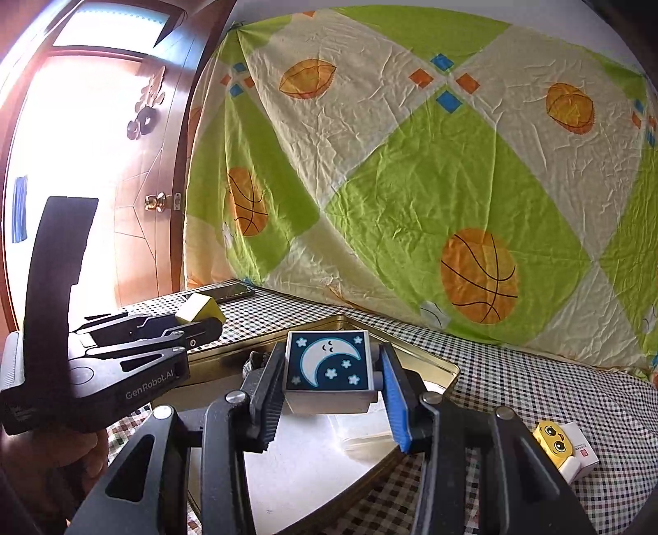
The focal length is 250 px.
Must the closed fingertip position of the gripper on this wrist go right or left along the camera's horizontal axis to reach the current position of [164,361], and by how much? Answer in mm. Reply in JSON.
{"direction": "left", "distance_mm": 84}

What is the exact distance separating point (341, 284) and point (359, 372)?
41.9cm

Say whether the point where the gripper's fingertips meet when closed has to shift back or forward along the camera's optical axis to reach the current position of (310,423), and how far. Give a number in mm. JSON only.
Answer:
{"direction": "forward", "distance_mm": 89}

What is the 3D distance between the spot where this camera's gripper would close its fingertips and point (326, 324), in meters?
0.235

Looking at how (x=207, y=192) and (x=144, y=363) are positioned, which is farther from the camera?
(x=207, y=192)

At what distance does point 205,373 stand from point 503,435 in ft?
0.898

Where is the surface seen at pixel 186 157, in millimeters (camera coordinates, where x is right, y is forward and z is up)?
(-440, 605, 383)

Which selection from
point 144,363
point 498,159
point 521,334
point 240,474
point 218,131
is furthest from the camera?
point 218,131

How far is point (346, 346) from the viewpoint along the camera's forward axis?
0.110m

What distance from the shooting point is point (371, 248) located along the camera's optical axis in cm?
46.4

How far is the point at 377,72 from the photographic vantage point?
0.364 metres

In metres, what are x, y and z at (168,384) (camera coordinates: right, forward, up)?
(-0.082, 0.100, -0.051)

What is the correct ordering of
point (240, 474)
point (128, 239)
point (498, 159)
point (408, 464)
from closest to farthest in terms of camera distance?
1. point (240, 474)
2. point (408, 464)
3. point (498, 159)
4. point (128, 239)

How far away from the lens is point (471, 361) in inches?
14.09

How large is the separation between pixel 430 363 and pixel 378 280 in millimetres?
227

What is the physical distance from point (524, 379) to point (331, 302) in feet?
1.353

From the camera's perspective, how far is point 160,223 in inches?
26.45

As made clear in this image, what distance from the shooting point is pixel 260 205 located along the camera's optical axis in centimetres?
54.1

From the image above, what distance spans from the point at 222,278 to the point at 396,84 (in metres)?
0.645

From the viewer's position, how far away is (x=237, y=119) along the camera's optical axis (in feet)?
1.670

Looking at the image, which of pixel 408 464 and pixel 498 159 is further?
pixel 498 159

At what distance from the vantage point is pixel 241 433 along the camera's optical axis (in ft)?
0.212

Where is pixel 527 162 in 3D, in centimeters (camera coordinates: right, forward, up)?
(33.4, 29.8, 20.7)

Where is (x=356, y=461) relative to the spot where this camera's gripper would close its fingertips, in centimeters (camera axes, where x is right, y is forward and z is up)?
(2.0, 4.7, -11.6)

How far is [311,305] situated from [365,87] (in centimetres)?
47.0

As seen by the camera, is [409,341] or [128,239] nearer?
[409,341]

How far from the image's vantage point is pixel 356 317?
500 mm
